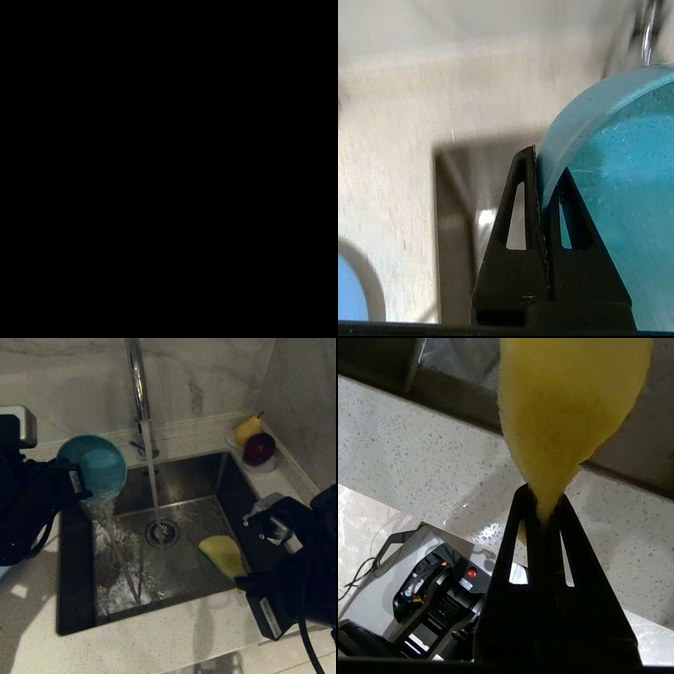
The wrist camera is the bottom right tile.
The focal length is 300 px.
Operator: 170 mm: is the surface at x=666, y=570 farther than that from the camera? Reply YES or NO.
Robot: YES
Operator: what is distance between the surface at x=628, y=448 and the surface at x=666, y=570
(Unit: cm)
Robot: Estimated: 23.5 cm.
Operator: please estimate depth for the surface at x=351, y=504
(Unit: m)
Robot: Approximately 1.329 m.
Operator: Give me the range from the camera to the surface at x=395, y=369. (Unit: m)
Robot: 0.491 m or so.
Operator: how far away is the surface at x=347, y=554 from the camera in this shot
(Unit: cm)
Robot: Somewhere near 135.9 cm.
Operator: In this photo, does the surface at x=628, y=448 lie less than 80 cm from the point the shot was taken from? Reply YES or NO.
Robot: YES
